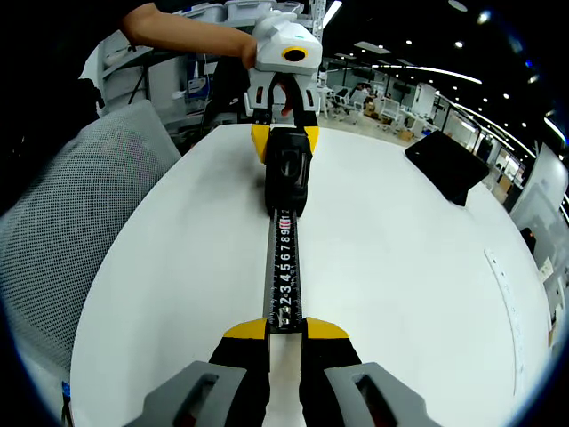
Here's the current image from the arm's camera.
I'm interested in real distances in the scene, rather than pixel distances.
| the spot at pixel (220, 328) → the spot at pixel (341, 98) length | 4.61 meters. |
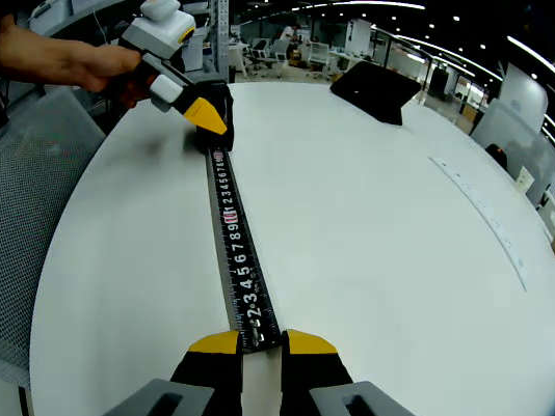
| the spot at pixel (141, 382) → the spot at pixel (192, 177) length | 0.20 meters. |
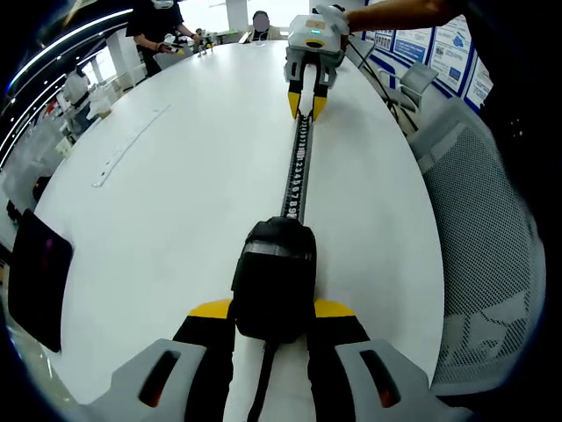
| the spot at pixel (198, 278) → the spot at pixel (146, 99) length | 0.71 meters. |
